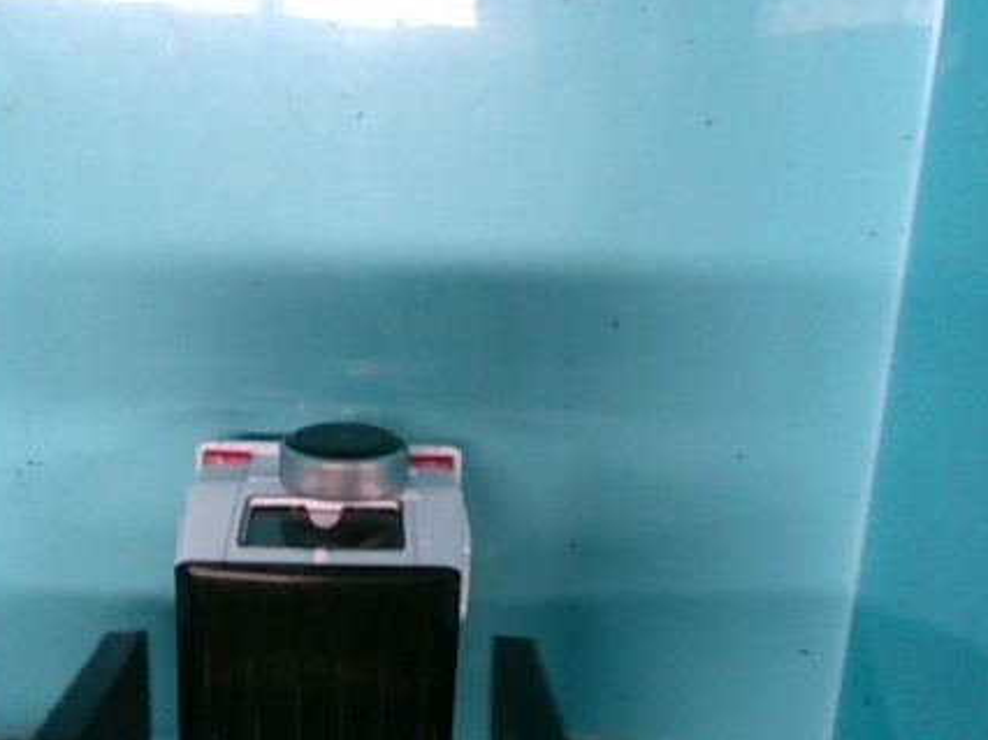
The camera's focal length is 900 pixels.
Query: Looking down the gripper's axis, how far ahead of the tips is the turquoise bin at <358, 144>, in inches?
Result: 0.8 in in the pointing direction.
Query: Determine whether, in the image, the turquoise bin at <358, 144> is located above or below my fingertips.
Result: In the image, the turquoise bin at <358, 144> is above the fingertips.
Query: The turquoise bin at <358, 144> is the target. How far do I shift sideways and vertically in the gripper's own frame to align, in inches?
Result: Move 0.2 in right and 3.9 in up.
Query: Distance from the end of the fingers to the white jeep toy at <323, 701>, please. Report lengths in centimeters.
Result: It's 2.5 cm.
